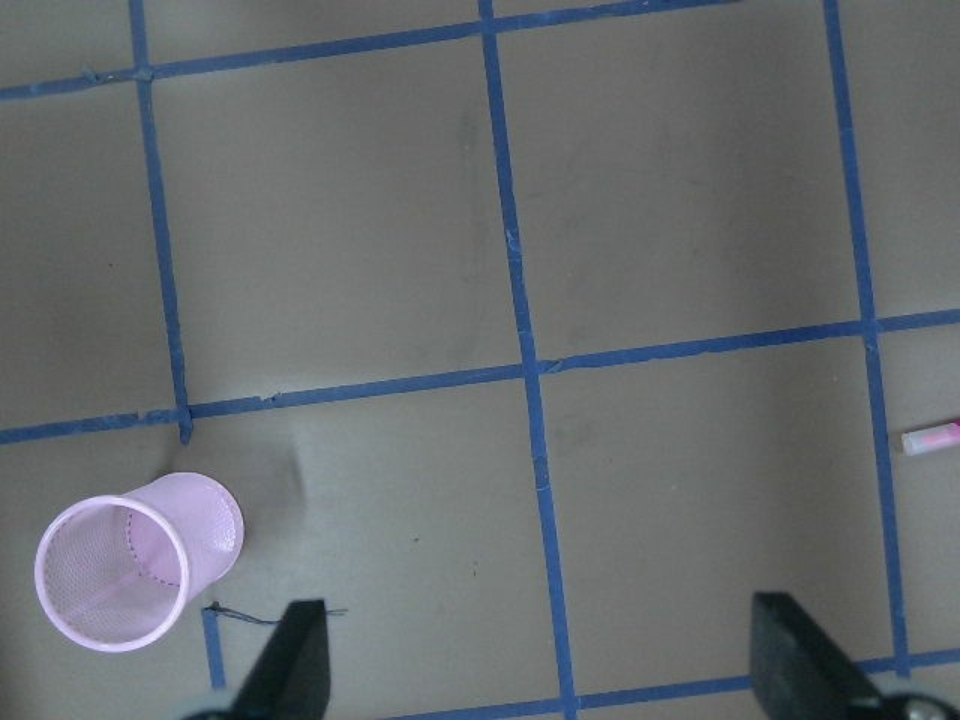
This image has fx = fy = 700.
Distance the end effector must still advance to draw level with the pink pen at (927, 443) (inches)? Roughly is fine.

13

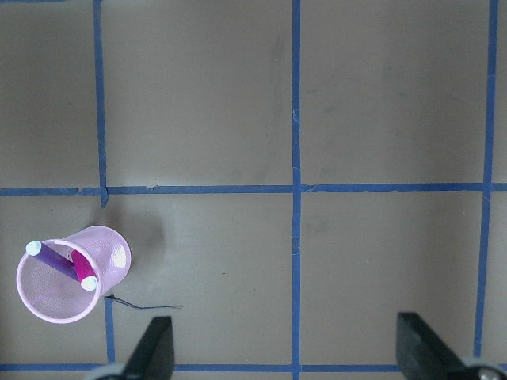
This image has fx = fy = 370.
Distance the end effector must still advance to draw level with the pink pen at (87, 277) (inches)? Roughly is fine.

8

